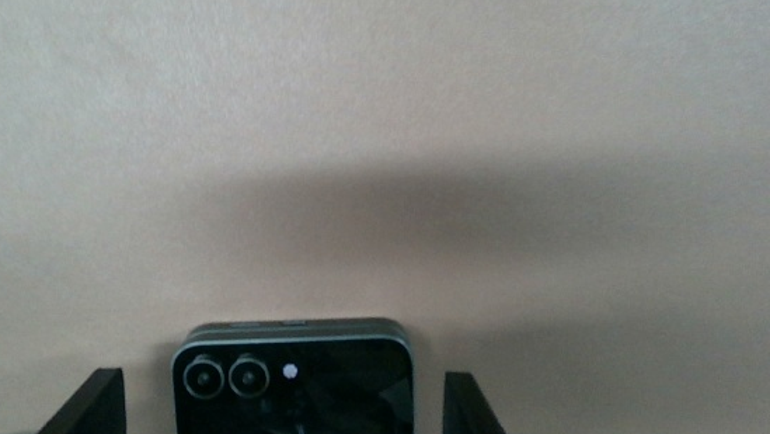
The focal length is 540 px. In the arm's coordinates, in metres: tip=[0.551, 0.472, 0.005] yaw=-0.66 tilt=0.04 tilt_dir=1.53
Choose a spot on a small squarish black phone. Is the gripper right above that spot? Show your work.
Small squarish black phone: at (292, 422)
Going straight down, the gripper lands at: (288, 385)
Error right in the image ≈ 0.002 m
Error up in the image ≈ -0.009 m
Image right, in the arm's axes = (cos(yaw), sin(yaw)) = (cos(-0.66), sin(-0.66)) = (0.790, -0.613)
Image up, in the arm's axes = (-sin(yaw), cos(yaw)) = (0.613, 0.790)
Move = error right * image right + error up * image up = 0.002 * (0.790, -0.613) + (-0.009) * (0.613, 0.790) = (-0.004, -0.008) m
New position = tip + move = (0.551, 0.472) + (-0.004, -0.008) = (0.547, 0.464) m
Distance to move = sqrt((-0.004)^2 + (-0.008)^2) = 0.009 m
Lined up (within 0.02 m)? 0.009 < 0.02, so yes
